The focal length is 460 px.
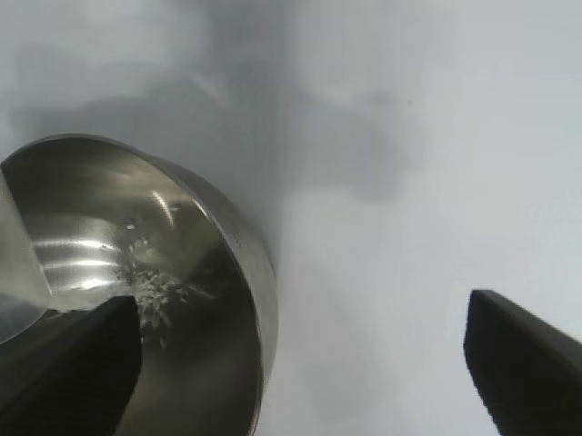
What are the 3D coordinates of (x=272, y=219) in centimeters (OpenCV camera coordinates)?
(-1.4, 0.7, 28.9)

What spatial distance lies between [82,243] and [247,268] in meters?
0.137

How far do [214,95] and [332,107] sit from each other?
0.078 m

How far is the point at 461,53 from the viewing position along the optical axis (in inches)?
9.84

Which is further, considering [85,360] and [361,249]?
[361,249]

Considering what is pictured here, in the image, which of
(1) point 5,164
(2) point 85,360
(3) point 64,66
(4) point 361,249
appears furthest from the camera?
(3) point 64,66

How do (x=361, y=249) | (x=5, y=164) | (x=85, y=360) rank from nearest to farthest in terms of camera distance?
(x=85, y=360) < (x=5, y=164) < (x=361, y=249)

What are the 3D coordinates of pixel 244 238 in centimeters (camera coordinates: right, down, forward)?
(-2.7, 1.6, 24.7)

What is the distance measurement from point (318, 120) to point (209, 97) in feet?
0.242

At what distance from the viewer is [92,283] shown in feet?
1.003

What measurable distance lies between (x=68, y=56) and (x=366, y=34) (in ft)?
0.685

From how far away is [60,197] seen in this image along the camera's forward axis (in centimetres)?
27.4

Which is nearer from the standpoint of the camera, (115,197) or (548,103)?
(548,103)

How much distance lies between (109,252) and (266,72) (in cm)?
15.6

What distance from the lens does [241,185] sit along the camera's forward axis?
11.60 inches

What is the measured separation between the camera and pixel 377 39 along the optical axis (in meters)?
0.263

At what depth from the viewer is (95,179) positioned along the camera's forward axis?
27.9cm

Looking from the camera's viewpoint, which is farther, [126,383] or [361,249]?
[361,249]

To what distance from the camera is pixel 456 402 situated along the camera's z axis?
10.33 inches

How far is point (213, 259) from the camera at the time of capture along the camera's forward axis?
0.977ft

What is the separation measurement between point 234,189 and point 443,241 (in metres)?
0.130

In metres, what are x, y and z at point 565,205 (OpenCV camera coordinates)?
(0.138, -0.001, 0.239)

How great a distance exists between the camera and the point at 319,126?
27.6 cm
